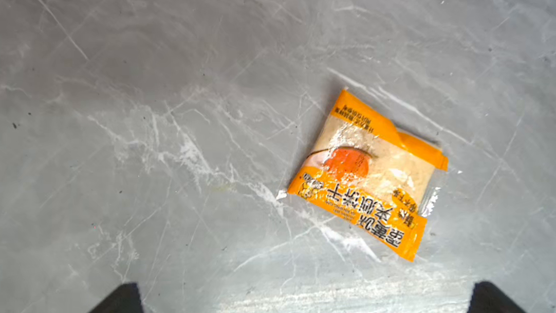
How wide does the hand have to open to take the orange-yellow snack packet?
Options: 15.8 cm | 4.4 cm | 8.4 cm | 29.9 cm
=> 8.4 cm
